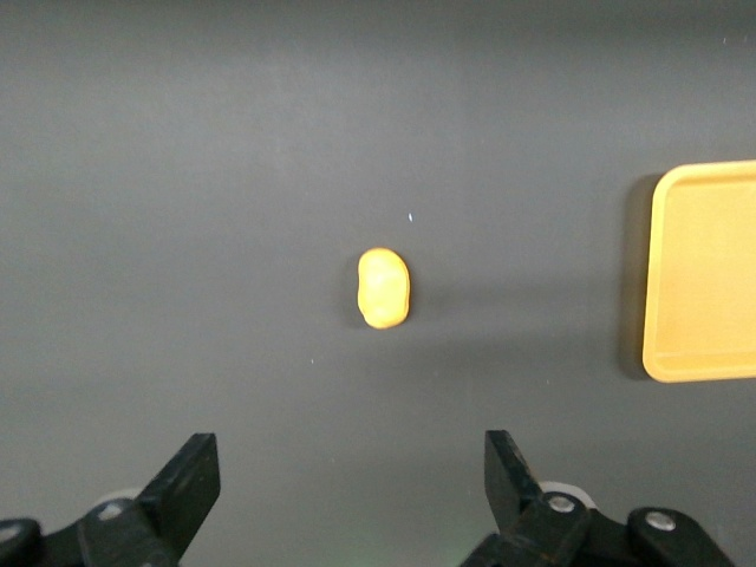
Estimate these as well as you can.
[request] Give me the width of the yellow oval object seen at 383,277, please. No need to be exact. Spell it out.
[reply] Six centimetres.
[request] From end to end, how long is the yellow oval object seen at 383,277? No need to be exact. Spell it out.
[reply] Nine centimetres.
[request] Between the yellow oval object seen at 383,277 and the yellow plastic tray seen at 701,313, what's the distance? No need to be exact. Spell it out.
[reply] Forty centimetres.
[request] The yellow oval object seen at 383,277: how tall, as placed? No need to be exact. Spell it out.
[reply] Four centimetres.
